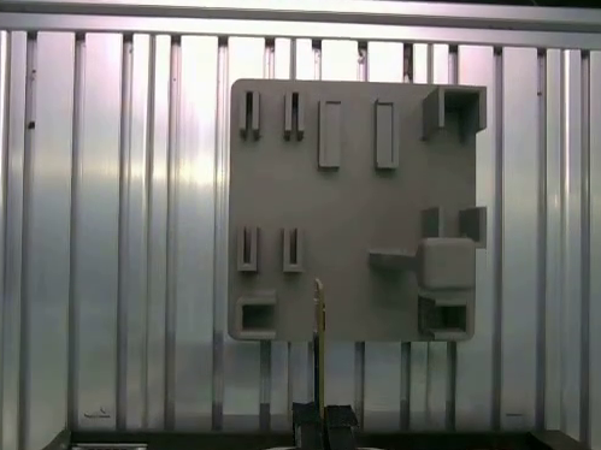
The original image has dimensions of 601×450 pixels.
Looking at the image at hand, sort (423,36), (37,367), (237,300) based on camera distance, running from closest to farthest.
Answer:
(237,300)
(37,367)
(423,36)

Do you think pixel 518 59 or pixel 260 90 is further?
pixel 518 59

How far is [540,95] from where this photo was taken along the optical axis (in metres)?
0.428

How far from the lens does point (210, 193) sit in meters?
0.400

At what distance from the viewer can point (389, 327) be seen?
39.8cm

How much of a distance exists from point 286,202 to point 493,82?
8.32 inches

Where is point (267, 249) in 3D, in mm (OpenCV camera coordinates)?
(-27, 20, 393)

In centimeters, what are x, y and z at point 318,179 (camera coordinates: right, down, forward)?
(1.5, -3.7, 39.9)

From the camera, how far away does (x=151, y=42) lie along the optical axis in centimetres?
40.5

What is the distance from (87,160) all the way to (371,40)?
263 millimetres

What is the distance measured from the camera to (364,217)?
40.0 cm

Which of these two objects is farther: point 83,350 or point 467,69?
point 467,69

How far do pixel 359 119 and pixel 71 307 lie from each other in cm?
28.5

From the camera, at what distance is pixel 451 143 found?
1.337 ft

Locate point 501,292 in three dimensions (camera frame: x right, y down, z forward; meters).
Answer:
(0.174, 0.059, 0.412)

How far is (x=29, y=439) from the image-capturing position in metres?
0.377

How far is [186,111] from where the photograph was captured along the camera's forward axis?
404mm

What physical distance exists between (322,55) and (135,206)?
20.3 centimetres

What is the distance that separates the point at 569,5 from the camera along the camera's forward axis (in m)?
1.288

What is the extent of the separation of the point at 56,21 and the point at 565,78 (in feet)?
1.451

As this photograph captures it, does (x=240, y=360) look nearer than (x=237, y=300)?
No

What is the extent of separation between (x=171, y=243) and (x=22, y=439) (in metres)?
0.202

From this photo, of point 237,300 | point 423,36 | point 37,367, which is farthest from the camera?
point 423,36
